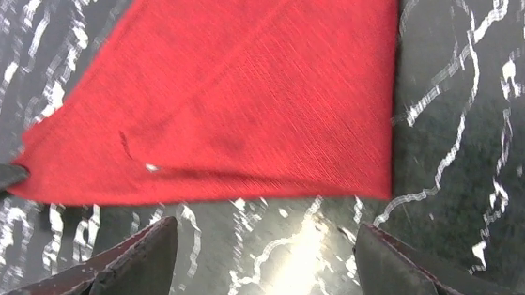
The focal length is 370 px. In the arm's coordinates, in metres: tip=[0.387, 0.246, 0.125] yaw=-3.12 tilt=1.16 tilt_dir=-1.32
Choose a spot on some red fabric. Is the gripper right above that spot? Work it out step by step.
Red fabric: pixel (241, 79)
Spot straight below the gripper: (340, 244)
Error right in the image ≈ -0.071 m
Error up in the image ≈ 0.134 m
Image right, in the arm's axes = (cos(yaw), sin(yaw)) = (cos(-3.12), sin(-3.12)) = (-1.000, -0.022)
Image up, in the arm's axes = (-sin(yaw), cos(yaw)) = (0.022, -1.000)
Move = error right × image right + error up × image up = -0.071 × (-1.000, -0.022) + 0.134 × (0.022, -1.000) = (0.074, -0.132) m
New position = tip + move = (0.387, 0.246) + (0.074, -0.132) = (0.461, 0.114) m
Length of the move = √(0.074² + (-0.132)²) = 0.151 m
Lined up (within 0.02 m)? 0.151 ≥ 0.02, so no
